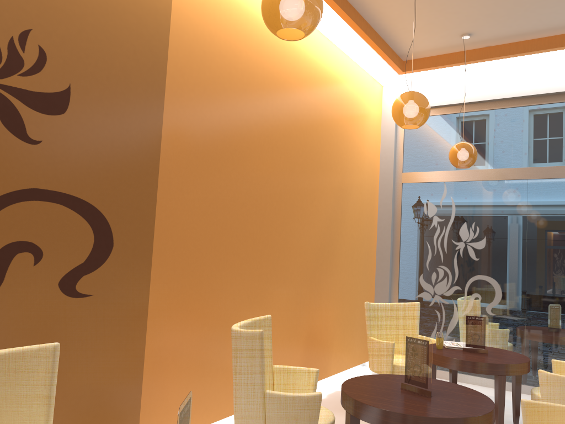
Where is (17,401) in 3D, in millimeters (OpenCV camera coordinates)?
(-1099, 785, 2027)

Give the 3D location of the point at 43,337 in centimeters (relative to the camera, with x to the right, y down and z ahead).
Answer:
(-130, 68, 267)

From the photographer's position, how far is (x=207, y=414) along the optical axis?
149 inches

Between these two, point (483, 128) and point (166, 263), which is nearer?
point (166, 263)

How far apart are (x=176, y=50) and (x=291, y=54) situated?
1622mm

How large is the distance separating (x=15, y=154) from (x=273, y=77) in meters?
2.58

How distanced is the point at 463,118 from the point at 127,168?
4700 mm

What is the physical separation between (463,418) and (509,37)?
454 centimetres

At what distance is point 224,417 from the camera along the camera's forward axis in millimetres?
3961

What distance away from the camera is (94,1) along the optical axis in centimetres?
293

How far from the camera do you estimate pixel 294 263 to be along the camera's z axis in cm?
488

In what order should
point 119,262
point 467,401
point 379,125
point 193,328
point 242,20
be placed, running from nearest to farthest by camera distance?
point 467,401 → point 119,262 → point 193,328 → point 242,20 → point 379,125

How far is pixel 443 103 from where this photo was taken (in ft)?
21.0

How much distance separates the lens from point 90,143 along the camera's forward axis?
291 centimetres

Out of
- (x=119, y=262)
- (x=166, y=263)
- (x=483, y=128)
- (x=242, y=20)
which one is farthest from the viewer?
(x=483, y=128)

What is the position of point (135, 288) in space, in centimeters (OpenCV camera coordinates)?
(-96, 50, 320)

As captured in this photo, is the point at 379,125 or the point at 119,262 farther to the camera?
the point at 379,125

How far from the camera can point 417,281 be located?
644cm

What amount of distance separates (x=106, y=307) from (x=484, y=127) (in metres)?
5.10

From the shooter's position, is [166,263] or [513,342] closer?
[166,263]

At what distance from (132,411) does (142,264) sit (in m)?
0.95

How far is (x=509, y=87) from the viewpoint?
5.98 m

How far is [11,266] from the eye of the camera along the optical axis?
2518 mm
